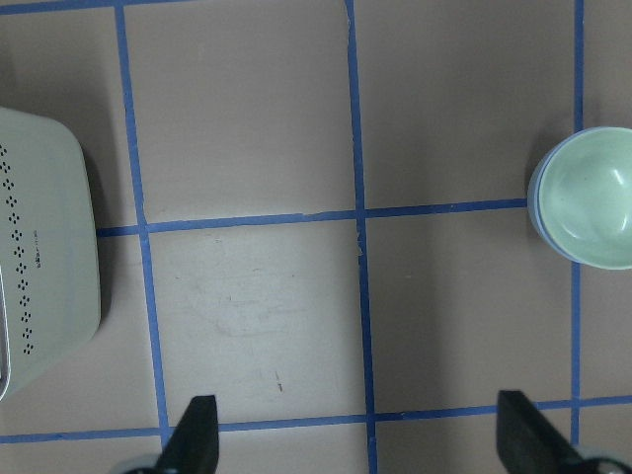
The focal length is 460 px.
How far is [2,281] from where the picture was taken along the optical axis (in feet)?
1.15

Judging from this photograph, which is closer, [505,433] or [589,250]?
[505,433]

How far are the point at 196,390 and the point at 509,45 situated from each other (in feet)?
1.69

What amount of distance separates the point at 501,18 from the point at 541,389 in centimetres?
41.7

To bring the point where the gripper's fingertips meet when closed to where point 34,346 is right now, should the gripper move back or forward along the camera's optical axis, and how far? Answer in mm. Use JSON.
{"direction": "forward", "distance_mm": 225}

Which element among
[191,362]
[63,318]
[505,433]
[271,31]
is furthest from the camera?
[191,362]

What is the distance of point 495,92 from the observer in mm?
492

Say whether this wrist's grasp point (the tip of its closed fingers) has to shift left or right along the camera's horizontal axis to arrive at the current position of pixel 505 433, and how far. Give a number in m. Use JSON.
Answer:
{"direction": "right", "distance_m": 0.045}

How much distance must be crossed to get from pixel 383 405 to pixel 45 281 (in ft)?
1.23

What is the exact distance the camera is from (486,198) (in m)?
0.51

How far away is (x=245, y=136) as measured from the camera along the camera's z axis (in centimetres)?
49.4

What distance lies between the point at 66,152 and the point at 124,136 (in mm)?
63

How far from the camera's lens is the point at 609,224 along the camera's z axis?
1.641ft

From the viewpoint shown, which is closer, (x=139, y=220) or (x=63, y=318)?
(x=63, y=318)

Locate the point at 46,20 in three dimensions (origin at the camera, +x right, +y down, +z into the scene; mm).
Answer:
(-285, -229, 477)

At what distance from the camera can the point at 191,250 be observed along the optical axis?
19.99 inches

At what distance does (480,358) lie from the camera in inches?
20.77

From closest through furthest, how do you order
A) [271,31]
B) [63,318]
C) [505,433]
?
[505,433] → [63,318] → [271,31]

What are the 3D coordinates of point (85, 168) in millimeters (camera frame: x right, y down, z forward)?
(-246, -74, 482)

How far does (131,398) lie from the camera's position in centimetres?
52.8

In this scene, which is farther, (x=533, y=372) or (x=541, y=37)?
(x=533, y=372)

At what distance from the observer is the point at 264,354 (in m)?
0.52

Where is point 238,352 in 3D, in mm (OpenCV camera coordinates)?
(-91, 129, 523)

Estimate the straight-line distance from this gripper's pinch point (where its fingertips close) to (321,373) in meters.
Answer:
0.38

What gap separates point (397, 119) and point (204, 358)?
343 millimetres

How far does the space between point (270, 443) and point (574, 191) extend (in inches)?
17.61

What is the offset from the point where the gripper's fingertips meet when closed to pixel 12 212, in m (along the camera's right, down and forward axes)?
(-0.260, -0.079, 0.209)
